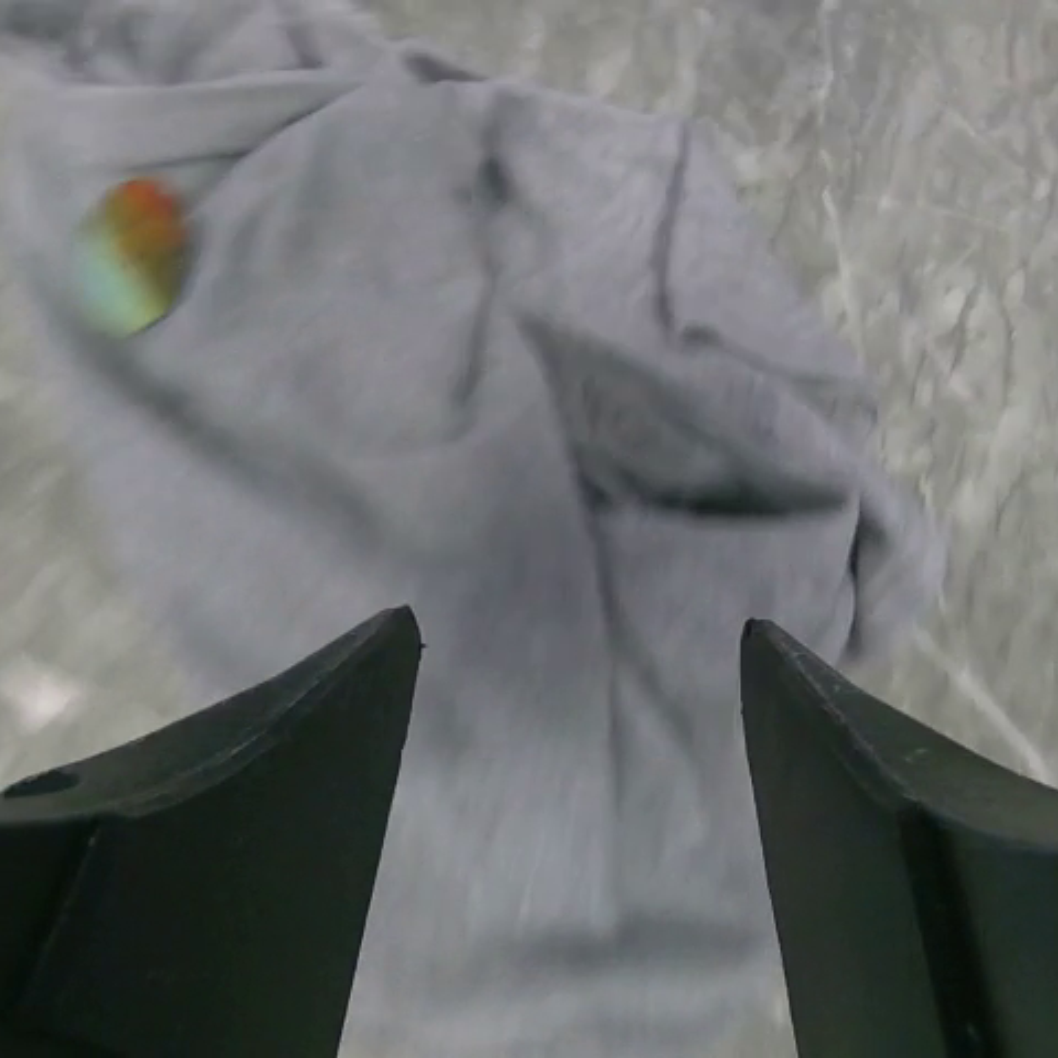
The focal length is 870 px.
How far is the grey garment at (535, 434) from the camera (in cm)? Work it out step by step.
Actual size ~ 22.8 cm
Edge pixels: (161, 616), (806, 304)
Size in pixels = sqrt((806 - 161)**2 + (616 - 304)**2) = 716 px
Depth = focal length * actual size / size in pixels = 870 * 22.8 / 716 = 27.7 cm
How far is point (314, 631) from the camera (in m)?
0.263
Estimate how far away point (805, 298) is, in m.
0.292
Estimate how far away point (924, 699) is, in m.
0.285
